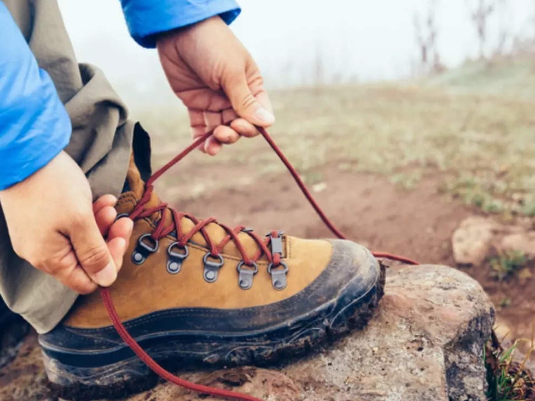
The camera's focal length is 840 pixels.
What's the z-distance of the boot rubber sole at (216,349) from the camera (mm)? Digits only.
699

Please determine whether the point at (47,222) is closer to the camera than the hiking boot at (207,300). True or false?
True

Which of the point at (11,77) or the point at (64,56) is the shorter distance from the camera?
point at (11,77)

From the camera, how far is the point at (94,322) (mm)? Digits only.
698

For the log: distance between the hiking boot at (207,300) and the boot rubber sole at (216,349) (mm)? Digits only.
42

